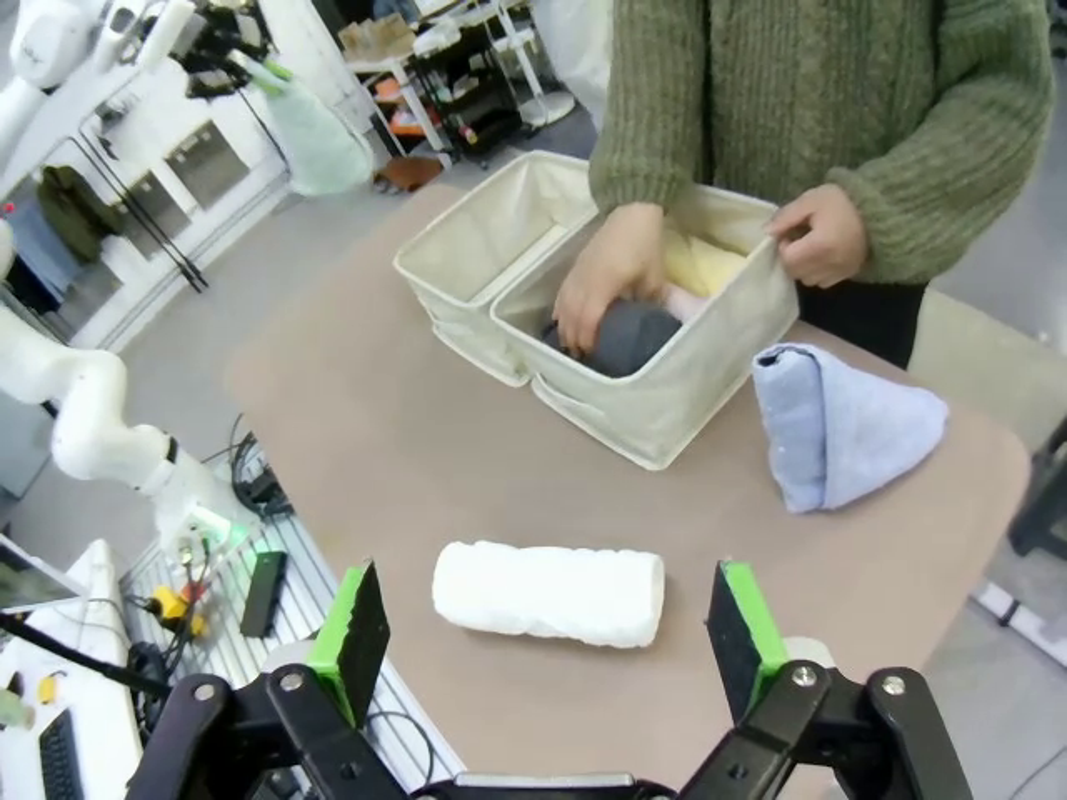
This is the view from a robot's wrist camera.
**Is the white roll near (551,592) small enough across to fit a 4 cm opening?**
no

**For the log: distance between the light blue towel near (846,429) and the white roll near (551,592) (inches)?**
Estimated: 11.0 in.

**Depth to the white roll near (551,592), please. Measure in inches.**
Roughly 19.5 in.

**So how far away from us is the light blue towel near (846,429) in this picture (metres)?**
I'd estimate 0.445 m.

